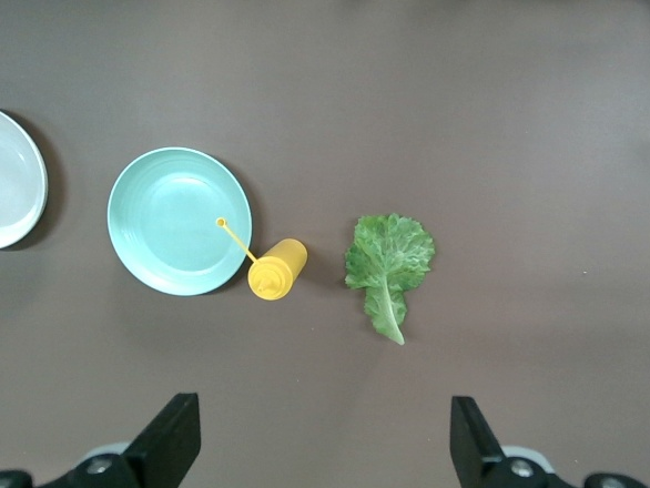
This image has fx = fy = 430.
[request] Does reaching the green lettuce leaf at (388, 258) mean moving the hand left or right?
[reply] right
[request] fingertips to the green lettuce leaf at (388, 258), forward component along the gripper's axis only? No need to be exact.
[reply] ~0.41 m
